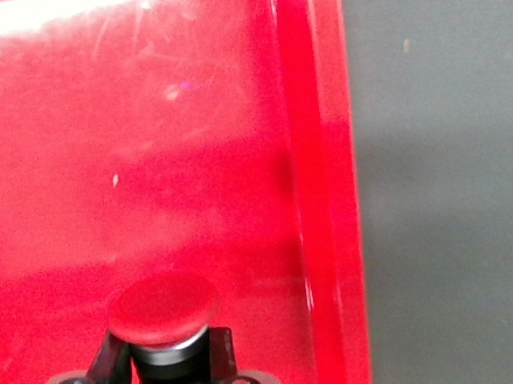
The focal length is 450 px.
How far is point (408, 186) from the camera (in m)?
0.245
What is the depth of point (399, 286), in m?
0.261
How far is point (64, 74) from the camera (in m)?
0.224
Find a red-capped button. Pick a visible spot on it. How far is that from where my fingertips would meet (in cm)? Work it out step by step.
Where the fingertips would meet: pixel (170, 373), depth ≈ 16.4 cm
Red-capped button: pixel (163, 308), depth ≈ 14.3 cm
Forward = object depth − fingertip depth = 14.3 − 16.4 = -2.1 cm
Right of the fingertips ≈ -0.1 cm
Down from the fingertips ≈ -2.9 cm
Distance = √(forward² + right² + down²) = √((-2.1)² + (-0.1)² + (-2.9)²) = 3.6 cm
